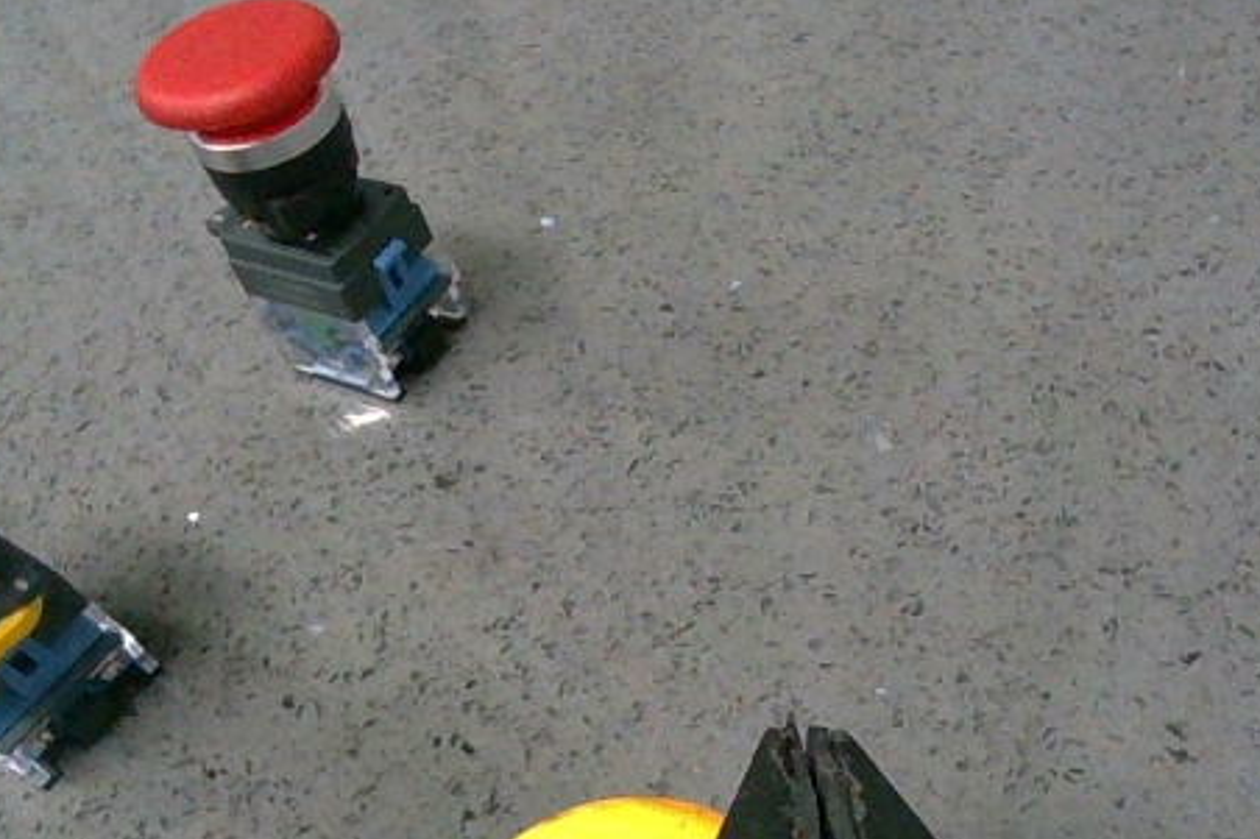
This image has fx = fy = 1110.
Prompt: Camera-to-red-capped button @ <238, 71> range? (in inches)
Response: About 8 inches

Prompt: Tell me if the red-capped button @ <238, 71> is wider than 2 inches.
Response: No

